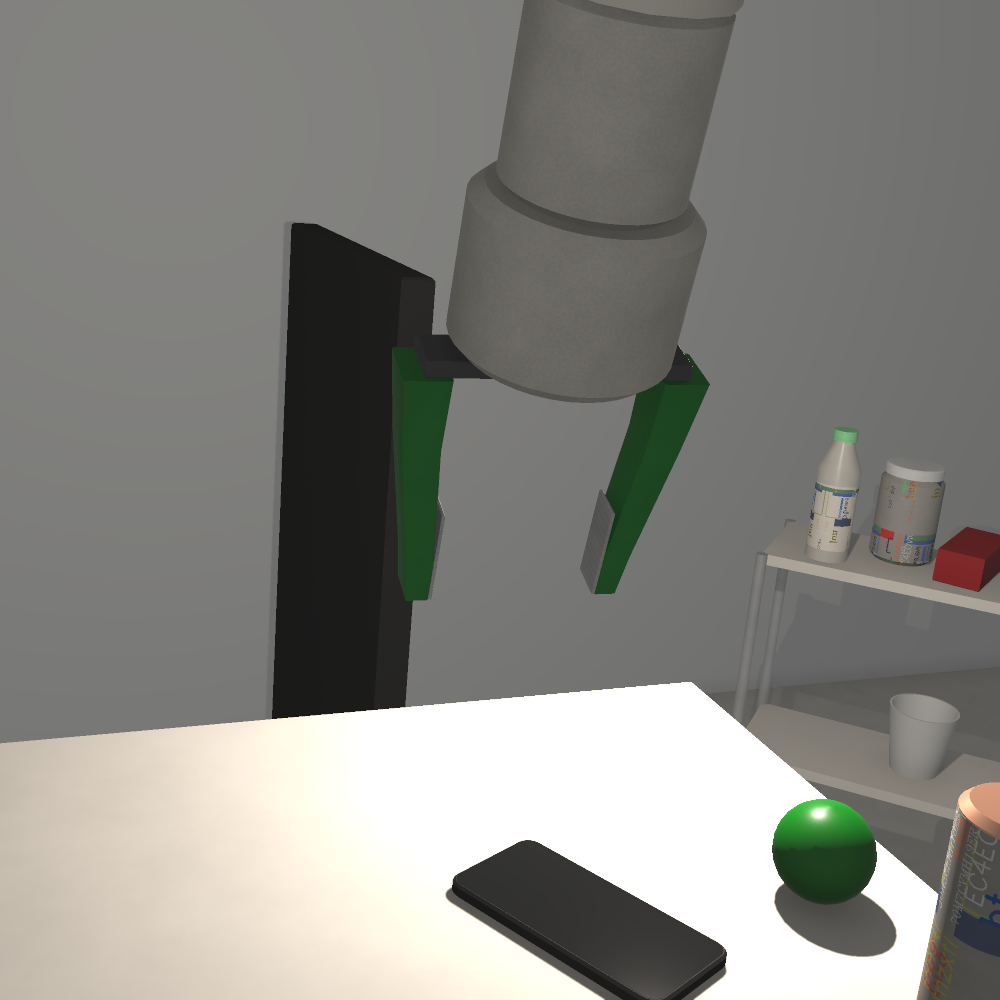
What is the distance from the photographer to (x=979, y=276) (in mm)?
3171

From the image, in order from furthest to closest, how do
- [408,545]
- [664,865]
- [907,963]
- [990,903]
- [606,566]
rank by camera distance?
1. [664,865]
2. [907,963]
3. [990,903]
4. [606,566]
5. [408,545]

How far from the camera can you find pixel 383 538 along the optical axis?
1.942m

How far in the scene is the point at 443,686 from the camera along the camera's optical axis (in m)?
2.975

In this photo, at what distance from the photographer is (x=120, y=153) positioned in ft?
7.847

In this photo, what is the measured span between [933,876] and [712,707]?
1.804 meters

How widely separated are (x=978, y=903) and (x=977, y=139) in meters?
2.836

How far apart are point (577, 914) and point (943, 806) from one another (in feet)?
3.561

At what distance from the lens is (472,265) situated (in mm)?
377

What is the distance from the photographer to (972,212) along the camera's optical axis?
3107mm

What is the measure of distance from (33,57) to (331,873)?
1998mm

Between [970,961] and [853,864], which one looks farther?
[853,864]

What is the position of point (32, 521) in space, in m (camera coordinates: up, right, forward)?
(-0.042, -0.908, 2.533)

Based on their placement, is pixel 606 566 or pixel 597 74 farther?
pixel 606 566

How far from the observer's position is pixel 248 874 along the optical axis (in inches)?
27.79

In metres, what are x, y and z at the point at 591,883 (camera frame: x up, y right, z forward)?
(-0.209, 0.050, 0.711)

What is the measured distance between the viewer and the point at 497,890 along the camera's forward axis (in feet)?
2.287

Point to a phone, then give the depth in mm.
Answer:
(590, 923), 676 mm
